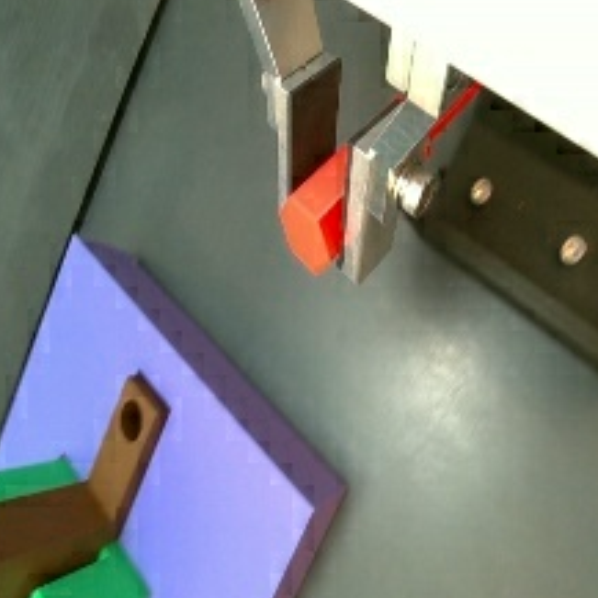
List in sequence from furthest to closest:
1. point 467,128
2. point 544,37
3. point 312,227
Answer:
point 467,128 > point 312,227 > point 544,37

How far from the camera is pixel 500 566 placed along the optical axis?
8.68 inches

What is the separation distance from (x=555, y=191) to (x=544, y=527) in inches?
5.10

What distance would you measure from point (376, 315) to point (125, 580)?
190 mm

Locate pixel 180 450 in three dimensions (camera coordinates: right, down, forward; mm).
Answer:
(-70, 67, 253)

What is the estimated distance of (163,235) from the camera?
348mm

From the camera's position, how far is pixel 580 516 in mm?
207

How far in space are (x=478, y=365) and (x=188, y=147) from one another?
0.807ft

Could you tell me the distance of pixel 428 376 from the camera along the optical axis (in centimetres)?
24.6

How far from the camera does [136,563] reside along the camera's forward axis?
0.854 ft

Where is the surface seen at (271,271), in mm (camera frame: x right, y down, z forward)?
(-19, -14, 300)

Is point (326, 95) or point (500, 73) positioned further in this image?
point (326, 95)

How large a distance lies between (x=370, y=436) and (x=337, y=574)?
66 millimetres

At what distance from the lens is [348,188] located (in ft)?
0.443

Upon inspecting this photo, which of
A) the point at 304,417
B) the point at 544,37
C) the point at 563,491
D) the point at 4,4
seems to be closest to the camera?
the point at 544,37

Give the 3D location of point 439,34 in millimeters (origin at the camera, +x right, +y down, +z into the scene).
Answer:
(24, -34, 73)

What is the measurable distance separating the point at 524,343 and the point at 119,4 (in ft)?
1.177

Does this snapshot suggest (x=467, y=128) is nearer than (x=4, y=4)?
Yes

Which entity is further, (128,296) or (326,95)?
(128,296)

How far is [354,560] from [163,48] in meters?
0.334

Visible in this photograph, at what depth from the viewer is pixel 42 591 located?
0.219 meters

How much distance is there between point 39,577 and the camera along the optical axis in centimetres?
22.5

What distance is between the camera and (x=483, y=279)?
0.710 feet
